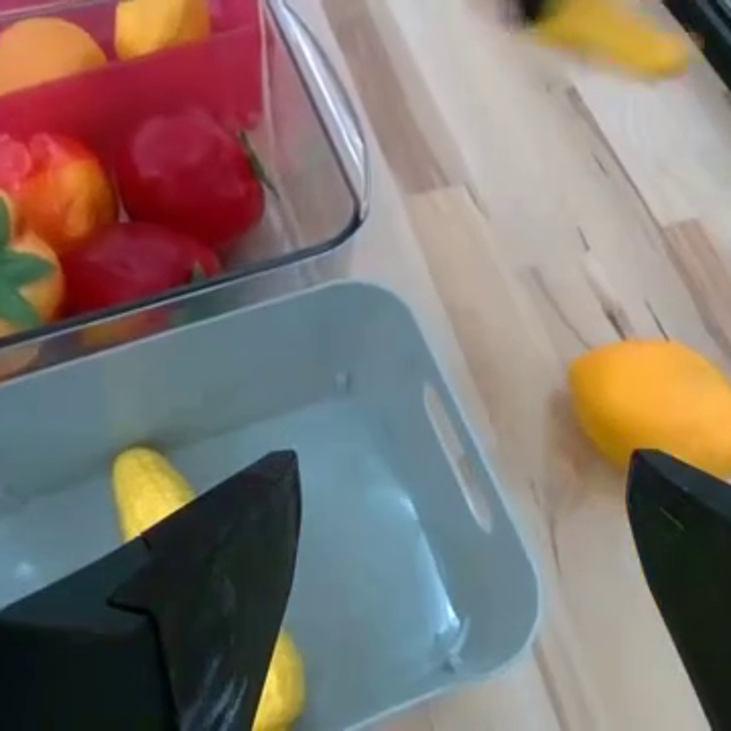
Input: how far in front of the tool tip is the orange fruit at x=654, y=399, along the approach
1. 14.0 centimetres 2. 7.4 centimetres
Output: 1. 14.0 centimetres
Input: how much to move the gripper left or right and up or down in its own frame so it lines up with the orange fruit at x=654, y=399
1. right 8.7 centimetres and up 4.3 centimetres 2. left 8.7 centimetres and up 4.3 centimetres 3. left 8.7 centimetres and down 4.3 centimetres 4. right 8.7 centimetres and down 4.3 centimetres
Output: 4. right 8.7 centimetres and down 4.3 centimetres
